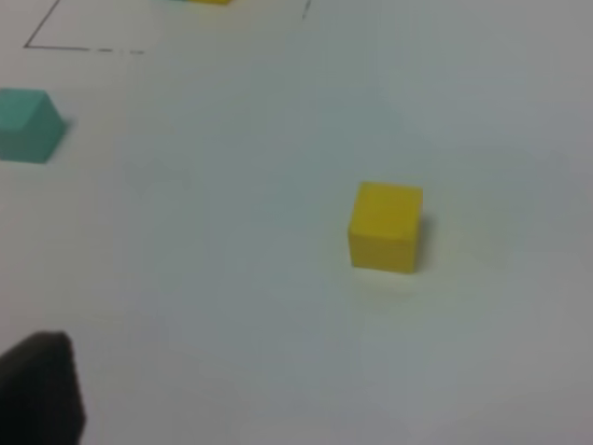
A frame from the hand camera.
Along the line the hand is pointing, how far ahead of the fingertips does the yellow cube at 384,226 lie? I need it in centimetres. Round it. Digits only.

25

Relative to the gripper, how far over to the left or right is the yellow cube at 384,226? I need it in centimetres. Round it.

right 4

